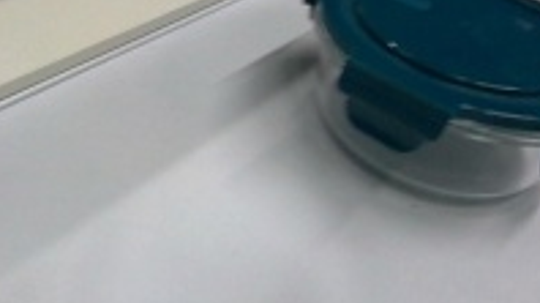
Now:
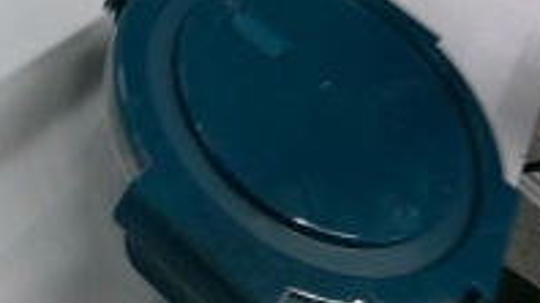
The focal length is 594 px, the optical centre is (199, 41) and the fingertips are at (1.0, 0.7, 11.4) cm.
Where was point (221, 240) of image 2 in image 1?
[409, 82]
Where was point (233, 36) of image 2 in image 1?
[393, 1]
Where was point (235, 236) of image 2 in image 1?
[418, 81]
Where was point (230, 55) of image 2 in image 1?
[393, 9]
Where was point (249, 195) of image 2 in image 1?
[423, 67]
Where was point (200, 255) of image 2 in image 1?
[397, 88]
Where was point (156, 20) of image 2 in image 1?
out of view
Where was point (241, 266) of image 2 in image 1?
[423, 90]
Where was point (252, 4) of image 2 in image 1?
out of view
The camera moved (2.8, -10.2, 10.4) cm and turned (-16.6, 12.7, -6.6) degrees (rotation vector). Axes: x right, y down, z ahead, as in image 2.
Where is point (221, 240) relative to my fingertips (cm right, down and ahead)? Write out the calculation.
Same point in image 1: (409, 82)
Lens distortion: small
With the camera's turn undone = (409, 82) rotated by (16.6, -12.7, 6.6) degrees = (275, -74)
Disparity in y = -74 - 240 = -314 px
Pixels from centre = -74 - 41 = -115 px
Depth = (focal length × move down - pixels from centre × move ahead) / disparity = (594 × (-10.2) - (-115) × 10.4) / (-314) = (-6058.8 - (-1196)) / (-314) = -4862.8 / (-314) = 15.5 cm
Right of the camera = (x - centre x) × depth / focal length = (221 - 199) × 15.5 / 594 = 0.6 cm
Down from the camera = (y - centre y) × depth / focal length = (240 - 41) × 15.5 / 594 = 5.2 cm
From the fingertips = (right, down, depth) - fingertips = (0.6, 5.2, 15.5) - (1.0, 0.7, 11.4) = (-0.4, 4.5, 4.1) cm
Between the fingers? no
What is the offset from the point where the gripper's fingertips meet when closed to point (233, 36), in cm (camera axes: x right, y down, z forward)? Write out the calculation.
Same point in image 1: (393, 1)
Lens distortion: small
With the camera's turn undone = (393, 1) rotated by (16.6, -12.7, 6.6) degrees = (275, -158)
Disparity in y = -158 - 36 = -194 px
Pixels from centre = -158 - 41 = -199 px
Depth = (focal length × move down - pixels from centre × move ahead) / disparity = (594 × (-10.2) - (-199) × 10.4) / (-194) = (-6058.8 - (-2069.6)) / (-194) = -3989.2 / (-194) = 20.6 cm
Right of the camera = (x - centre x) × depth / focal length = (233 - 199) × 20.6 / 594 = 1.2 cm
Down from the camera = (y - centre y) × depth / focal length = (36 - 41) × 20.6 / 594 = -0.2 cm
From the fingertips = (right, down, depth) - fingertips = (1.2, -0.2, 20.6) - (1.0, 0.7, 11.4) = (0.2, -0.9, 9.2) cm
Between the fingers? no
